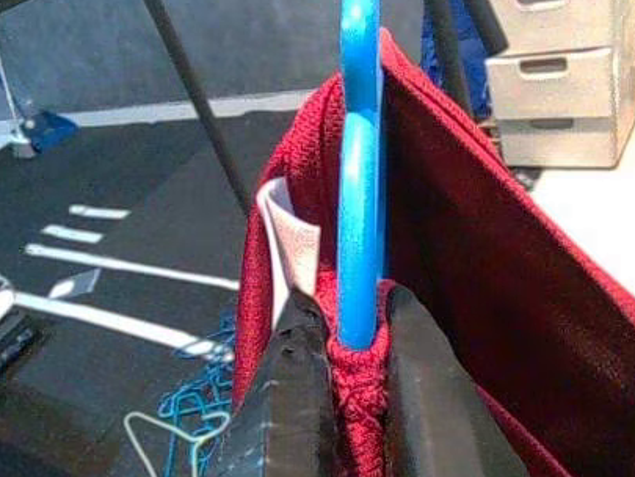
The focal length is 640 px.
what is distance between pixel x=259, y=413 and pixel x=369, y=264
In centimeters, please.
2.6 centimeters.
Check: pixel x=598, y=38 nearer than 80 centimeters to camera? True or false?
False.
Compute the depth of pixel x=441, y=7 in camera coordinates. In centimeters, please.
60.2 centimeters.
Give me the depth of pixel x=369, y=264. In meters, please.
0.085 meters.
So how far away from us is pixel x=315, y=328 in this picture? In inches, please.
3.3 inches.
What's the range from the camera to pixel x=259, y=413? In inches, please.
2.7 inches.
